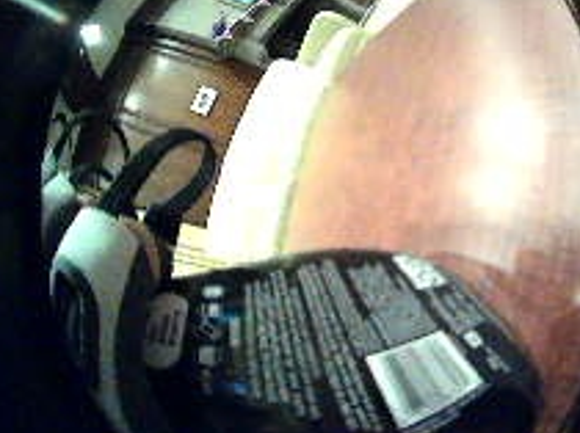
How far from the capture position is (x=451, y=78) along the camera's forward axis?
0.10m

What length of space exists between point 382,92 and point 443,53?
0.10 m

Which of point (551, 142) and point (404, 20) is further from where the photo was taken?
point (404, 20)

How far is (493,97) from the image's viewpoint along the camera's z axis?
2.63 inches

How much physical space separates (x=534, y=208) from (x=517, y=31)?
12.4 centimetres

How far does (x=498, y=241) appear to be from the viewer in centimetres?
6.2

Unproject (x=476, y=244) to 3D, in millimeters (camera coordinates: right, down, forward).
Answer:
(88, 17, 74)

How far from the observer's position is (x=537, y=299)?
1.55 inches

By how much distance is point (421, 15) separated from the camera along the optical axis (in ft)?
0.50

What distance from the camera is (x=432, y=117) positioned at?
0.12m

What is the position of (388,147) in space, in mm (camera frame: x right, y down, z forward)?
(88, -65, 173)

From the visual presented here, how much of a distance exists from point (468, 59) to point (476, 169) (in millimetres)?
94

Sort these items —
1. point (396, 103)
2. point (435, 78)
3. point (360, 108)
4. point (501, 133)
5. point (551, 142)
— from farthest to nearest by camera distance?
point (360, 108) → point (396, 103) → point (435, 78) → point (501, 133) → point (551, 142)

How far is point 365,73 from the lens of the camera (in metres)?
0.28

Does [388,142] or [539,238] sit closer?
[539,238]

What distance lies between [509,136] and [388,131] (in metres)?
0.13

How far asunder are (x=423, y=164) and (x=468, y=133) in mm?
40

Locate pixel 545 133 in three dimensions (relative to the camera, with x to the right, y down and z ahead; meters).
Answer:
(0.105, -0.035, 0.038)

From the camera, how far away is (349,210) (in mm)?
232

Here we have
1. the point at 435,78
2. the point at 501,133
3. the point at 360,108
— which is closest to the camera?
the point at 501,133

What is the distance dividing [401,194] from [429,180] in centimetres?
3.0

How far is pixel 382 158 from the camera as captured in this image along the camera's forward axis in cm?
18.1

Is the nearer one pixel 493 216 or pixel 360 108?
pixel 493 216
